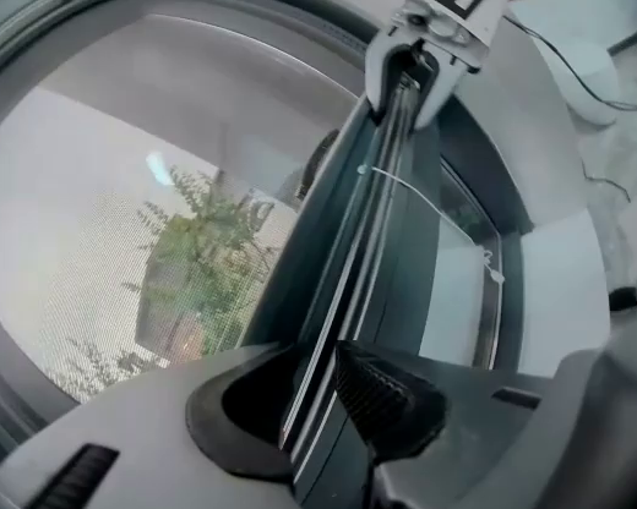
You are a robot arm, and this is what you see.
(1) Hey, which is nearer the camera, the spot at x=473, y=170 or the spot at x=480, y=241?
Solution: spot at x=473, y=170
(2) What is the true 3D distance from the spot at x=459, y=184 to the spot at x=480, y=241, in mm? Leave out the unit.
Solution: 297
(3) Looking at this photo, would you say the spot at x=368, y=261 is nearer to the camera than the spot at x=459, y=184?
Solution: yes
